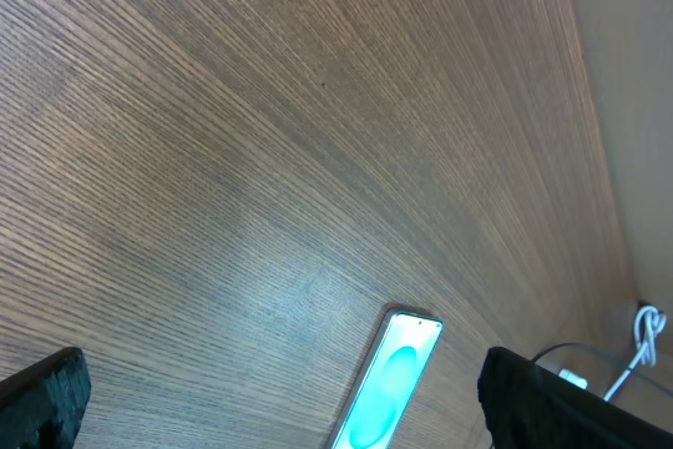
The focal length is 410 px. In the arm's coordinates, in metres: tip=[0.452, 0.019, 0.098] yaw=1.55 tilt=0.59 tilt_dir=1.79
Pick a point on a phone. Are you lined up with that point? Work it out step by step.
Phone: pixel (406, 337)
Where the gripper would land: (151, 232)
Error right in the picture ≈ 0.179 m
Error up in the picture ≈ -0.115 m
Picture right, in the arm's axes = (cos(yaw), sin(yaw)) = (cos(1.55), sin(1.55)) = (0.021, 1.000)
Picture up, in the arm's axes = (-sin(yaw), cos(yaw)) = (-1.000, 0.021)
Move = error right · picture right + error up · picture up = 0.179 · (0.021, 1.000) + (-0.115) · (-1.000, 0.021) = (0.119, 0.177) m
Goal = tip + move = (0.452, 0.019) + (0.119, 0.177) = (0.571, 0.196) m
Length of the move = √(0.119² + 0.177²) = 0.213 m
Lined up (within 0.02 m)? 0.213 ≥ 0.02, so no
